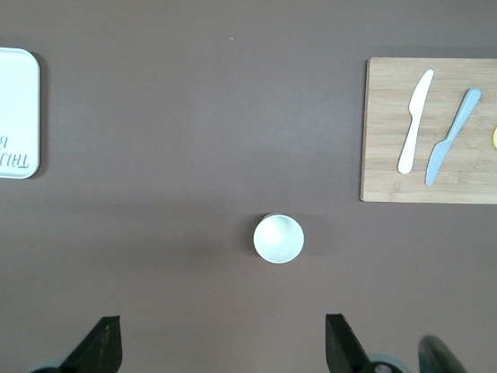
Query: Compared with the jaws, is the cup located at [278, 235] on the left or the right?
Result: Right.
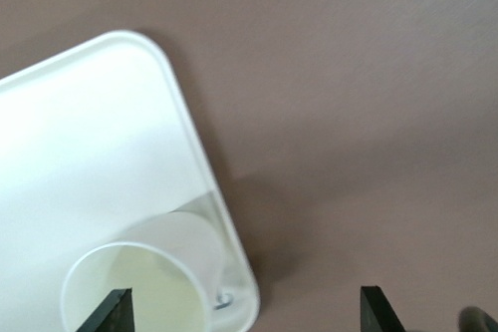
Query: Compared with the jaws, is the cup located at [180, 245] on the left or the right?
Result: Left.
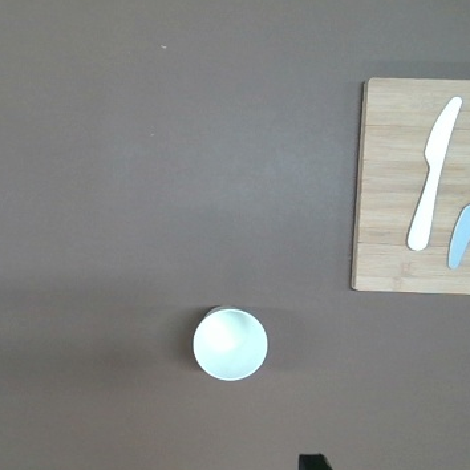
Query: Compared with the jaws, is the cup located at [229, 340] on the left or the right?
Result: Right.
